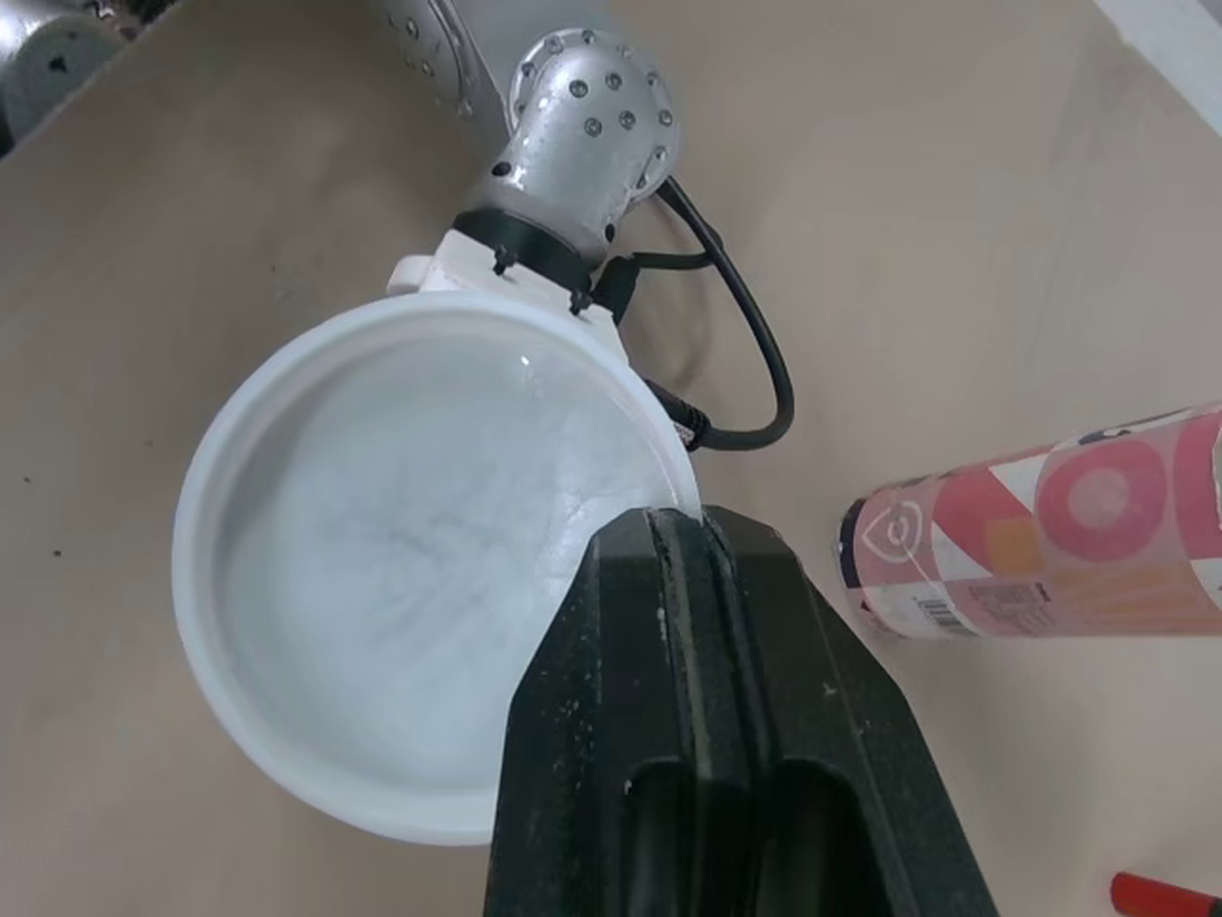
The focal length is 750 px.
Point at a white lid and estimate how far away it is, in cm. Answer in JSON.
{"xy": [396, 495], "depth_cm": 10.7}
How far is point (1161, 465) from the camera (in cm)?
20.7
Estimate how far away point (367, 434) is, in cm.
10.3
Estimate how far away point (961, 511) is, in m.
0.269
